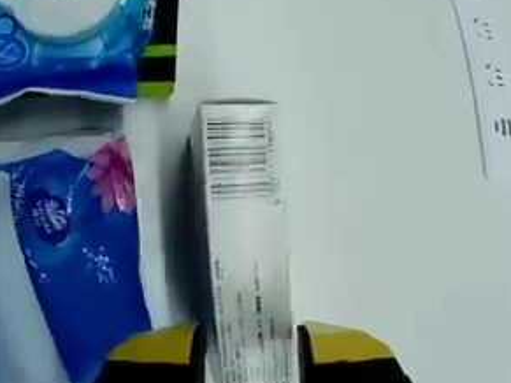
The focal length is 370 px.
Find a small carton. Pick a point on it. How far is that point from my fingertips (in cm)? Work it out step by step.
Where the fingertips would meet: pixel (281, 315), depth ≈ 12.8 cm
Small carton: pixel (239, 192), depth ≈ 12.3 cm
Forward = object depth - fingertip depth = 12.3 - 12.8 = -0.5 cm
Right of the fingertips ≈ -1.5 cm
Down from the fingertips ≈ -4.6 cm
Distance = √(forward² + right² + down²) = √((-0.5)² + (-1.5)² + (-4.6)²) = 4.9 cm
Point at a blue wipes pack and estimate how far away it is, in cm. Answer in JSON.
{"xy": [57, 2], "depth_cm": 13.9}
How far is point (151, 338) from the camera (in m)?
0.100
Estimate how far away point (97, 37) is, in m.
0.143
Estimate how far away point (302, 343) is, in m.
0.100
